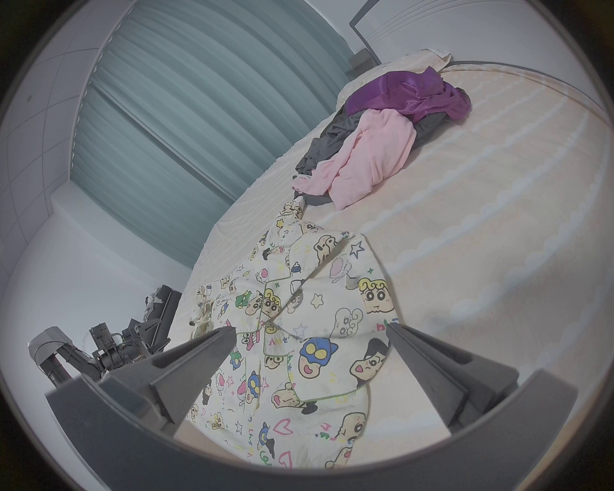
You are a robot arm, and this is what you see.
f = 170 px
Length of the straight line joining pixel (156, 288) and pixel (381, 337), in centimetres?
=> approx 288.7cm
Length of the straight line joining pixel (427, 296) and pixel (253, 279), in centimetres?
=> approx 34.1cm
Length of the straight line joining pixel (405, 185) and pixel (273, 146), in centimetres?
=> approx 143.4cm
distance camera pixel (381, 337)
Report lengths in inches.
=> Depth: 5.4in.
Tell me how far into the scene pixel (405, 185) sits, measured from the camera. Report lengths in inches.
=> Estimated at 9.0in.
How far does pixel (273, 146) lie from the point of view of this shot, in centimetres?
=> Looks like 133.3cm.
